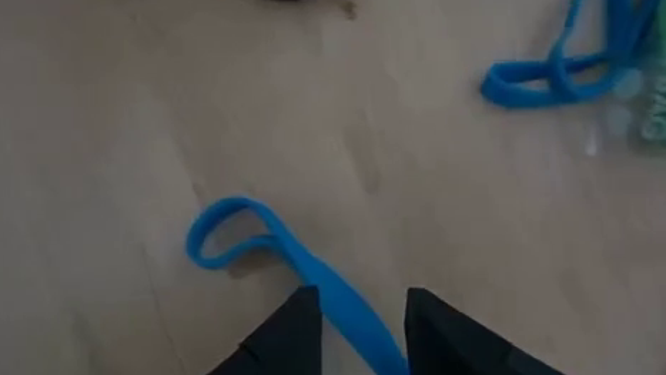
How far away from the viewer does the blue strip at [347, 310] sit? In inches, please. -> 4.7 in
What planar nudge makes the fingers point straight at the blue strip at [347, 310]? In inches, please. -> left: 0.1 in and down: 0.2 in
